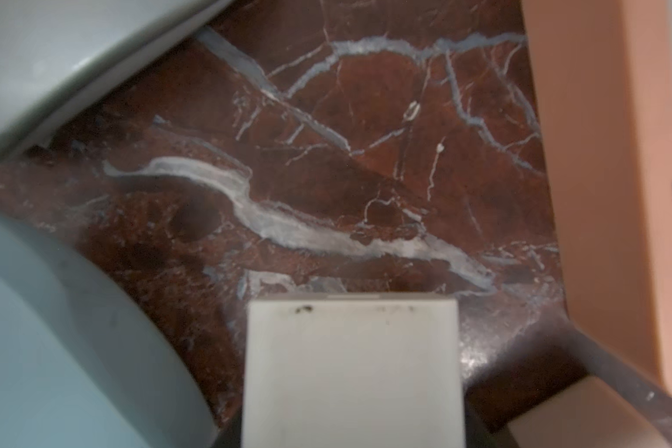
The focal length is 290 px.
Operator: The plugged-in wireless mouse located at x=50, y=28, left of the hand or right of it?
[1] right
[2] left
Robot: 2
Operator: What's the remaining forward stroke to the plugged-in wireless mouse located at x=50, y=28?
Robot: 1.4 centimetres
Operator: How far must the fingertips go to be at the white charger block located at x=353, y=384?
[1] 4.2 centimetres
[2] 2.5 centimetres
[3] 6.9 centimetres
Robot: 1
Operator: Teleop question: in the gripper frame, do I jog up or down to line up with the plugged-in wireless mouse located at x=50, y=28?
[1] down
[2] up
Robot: 2
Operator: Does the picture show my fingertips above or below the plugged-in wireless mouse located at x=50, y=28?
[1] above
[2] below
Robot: 2
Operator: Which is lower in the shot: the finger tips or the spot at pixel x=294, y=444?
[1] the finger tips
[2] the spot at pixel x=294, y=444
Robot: 2
